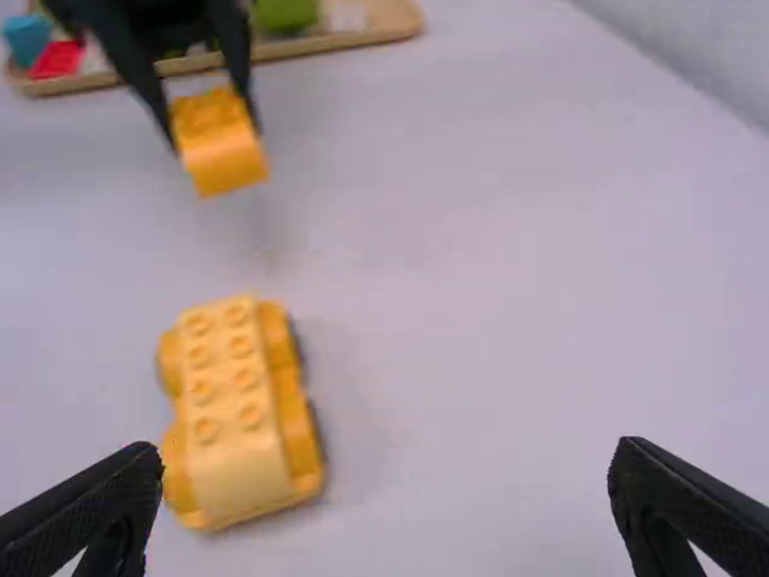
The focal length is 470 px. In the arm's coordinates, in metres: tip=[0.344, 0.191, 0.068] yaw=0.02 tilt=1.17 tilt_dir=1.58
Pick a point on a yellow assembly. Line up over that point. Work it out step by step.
Yellow assembly: at (242, 445)
Where the gripper would land: (387, 574)
Offset right in the picture ≈ -0.052 m
Offset up in the picture ≈ 0.034 m
Picture right, in the arm's axes = (cos(yaw), sin(yaw)) = (cos(0.02), sin(0.02)) = (1.000, 0.020)
Picture up, in the arm's axes = (-sin(yaw), cos(yaw)) = (-0.020, 1.000)
Move = offset right × picture right + offset up × picture up = -0.052 × (1.000, 0.020) + 0.034 × (-0.020, 1.000) = (-0.053, 0.033) m
Target = tip + move = (0.344, 0.191) + (-0.053, 0.033) = (0.291, 0.224) m
Distance to move = √((-0.053)² + 0.033²) = 0.062 m
Lined up to begin with (within 0.02 m)? 0.062 ≥ 0.02, so no
